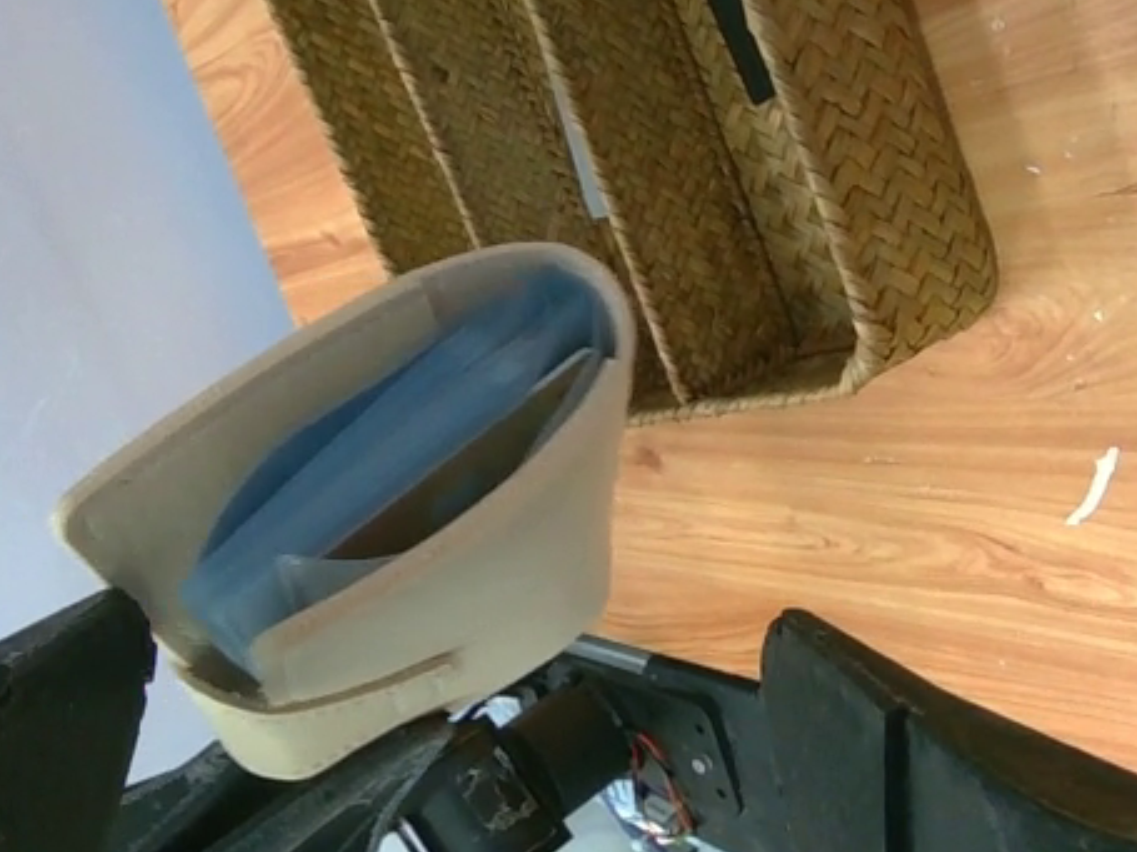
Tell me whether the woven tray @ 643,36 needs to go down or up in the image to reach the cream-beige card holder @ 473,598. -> Down.
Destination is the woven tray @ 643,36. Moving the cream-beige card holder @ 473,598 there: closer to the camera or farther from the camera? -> Farther.
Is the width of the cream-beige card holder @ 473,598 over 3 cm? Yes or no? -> Yes.
